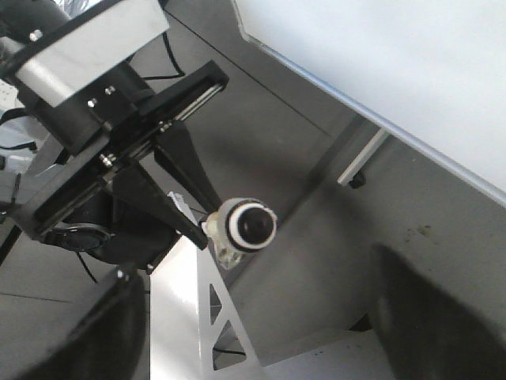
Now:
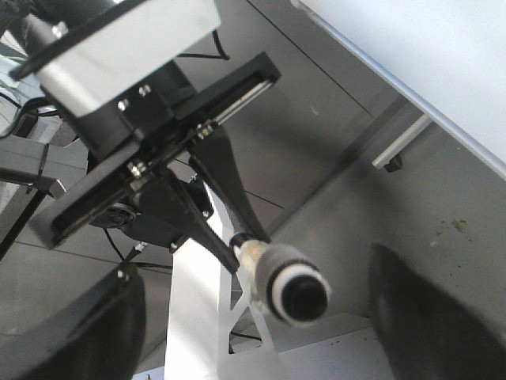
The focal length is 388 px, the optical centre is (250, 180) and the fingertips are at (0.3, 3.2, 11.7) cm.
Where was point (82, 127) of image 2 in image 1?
[56, 125]
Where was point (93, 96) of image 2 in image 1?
[67, 86]
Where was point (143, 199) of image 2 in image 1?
[114, 182]
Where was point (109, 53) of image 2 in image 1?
[79, 50]
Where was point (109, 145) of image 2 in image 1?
[82, 139]
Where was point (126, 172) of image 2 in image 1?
[98, 166]
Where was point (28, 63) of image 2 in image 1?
[11, 61]
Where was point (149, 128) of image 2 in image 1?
[116, 121]
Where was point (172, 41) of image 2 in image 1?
[130, 41]
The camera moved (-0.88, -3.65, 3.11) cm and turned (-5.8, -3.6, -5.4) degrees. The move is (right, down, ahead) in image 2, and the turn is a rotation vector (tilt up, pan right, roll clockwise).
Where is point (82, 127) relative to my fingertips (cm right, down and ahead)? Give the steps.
Same point in image 1: (56, 125)
Lens distortion: small
Without the rotation = (56, 125) rotated by (5.8, 3.6, 5.4) degrees = (90, 70)
Parallax in y = 70 - 127 = -57 px
Pixels from centre = 70 - 180 = -110 px
Depth = (focal length * move down - pixels from centre * move ahead) / parallax = (388 * (-3.65) - (-110) * 3.11) / (-57) = (-1416.2 - (-342.1)) / (-57) = -1074.1 / (-57) = 18.8 cm
Right of the camera = (x - centre x) * depth / focal length = (82 - 250) * 18.8 / 388 = -8.1 cm
Down from the camera = (y - centre y) * depth / focal length = (127 - 180) * 18.8 / 388 = -2.6 cm
Offset = (right, down, depth) - fingertips = (-8.1, -2.6, 18.8) - (0.3, 3.2, 11.7) = (-8.4, -5.8, 7.1) cm
Would the fingertips close on that exact spot? no
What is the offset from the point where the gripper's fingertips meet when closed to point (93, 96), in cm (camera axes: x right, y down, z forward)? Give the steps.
Same point in image 1: (67, 86)
Lens distortion: small
Without the rotation = (67, 86) rotated by (5.8, 3.6, 5.4) degrees = (102, 30)
Parallax in y = 30 - 96 = -66 px
Pixels from centre = 30 - 180 = -150 px
Depth = (focal length * move down - pixels from centre * move ahead) / parallax = (388 * (-3.65) - (-150) * 3.11) / (-66) = (-1416.2 - (-466.5)) / (-66) = -949.7 / (-66) = 14.4 cm
Right of the camera = (x - centre x) * depth / focal length = (93 - 250) * 14.4 / 388 = -5.8 cm
Down from the camera = (y - centre y) * depth / focal length = (96 - 180) * 14.4 / 388 = -3.1 cm
Offset = (right, down, depth) - fingertips = (-5.8, -3.1, 14.4) - (0.3, 3.2, 11.7) = (-6.1, -6.3, 2.7) cm
Would the fingertips close on that exact spot? no
